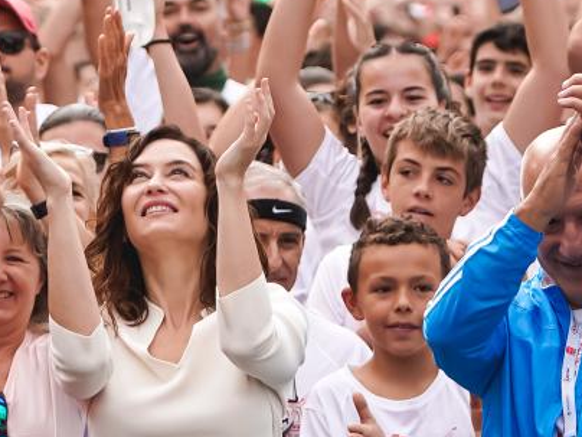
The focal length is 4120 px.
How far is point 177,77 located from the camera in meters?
12.9

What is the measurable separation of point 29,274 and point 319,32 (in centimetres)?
771

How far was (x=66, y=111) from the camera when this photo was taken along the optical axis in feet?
47.3

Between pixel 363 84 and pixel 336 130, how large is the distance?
178cm

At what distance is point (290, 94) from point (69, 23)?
540cm

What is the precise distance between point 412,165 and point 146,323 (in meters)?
2.41

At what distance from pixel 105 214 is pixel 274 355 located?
3.56ft

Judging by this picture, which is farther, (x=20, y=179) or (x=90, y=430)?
(x=20, y=179)

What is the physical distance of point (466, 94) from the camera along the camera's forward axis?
1663 cm

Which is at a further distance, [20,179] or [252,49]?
[252,49]

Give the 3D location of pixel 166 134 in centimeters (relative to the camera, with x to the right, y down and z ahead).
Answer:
(-32, -22, 1063)

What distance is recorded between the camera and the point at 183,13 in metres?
16.7

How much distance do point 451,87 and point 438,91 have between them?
1609mm

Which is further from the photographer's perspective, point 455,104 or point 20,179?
point 455,104

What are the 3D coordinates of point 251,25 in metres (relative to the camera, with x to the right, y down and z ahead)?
(-0.21, -1.02, 21.76)

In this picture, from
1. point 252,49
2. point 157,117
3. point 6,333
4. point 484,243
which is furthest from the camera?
point 252,49

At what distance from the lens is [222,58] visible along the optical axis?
60.4 ft

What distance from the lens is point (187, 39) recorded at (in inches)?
658

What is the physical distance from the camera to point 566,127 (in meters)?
9.11

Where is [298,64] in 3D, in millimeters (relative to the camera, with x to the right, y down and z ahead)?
(25, -486, 12993)

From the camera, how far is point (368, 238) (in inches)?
444

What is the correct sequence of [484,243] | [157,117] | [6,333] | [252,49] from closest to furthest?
[484,243] → [6,333] → [157,117] → [252,49]

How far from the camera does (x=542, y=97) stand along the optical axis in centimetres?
1258
